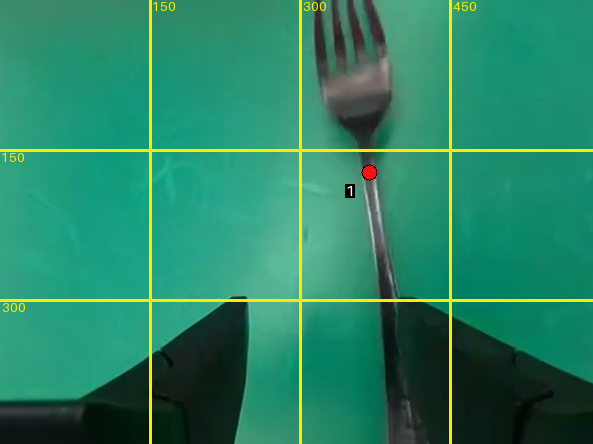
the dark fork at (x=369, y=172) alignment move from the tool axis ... right by 2.1 cm, up by 2.6 cm
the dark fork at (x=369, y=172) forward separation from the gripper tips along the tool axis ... 6.1 cm
